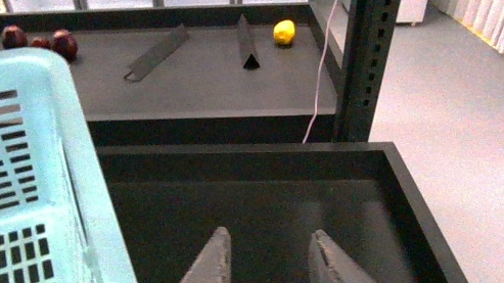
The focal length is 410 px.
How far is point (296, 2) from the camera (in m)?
1.393
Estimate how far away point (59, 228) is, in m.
0.430
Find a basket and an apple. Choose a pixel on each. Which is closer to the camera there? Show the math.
Basket: pixel (16, 252), depth ≈ 41.5 cm
Apple: pixel (64, 45), depth ≈ 122.2 cm
Compare the depths: 41.5 < 122.2
Closer: basket
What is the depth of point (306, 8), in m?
1.390
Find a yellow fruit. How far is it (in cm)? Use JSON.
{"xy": [285, 30], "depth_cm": 125.3}
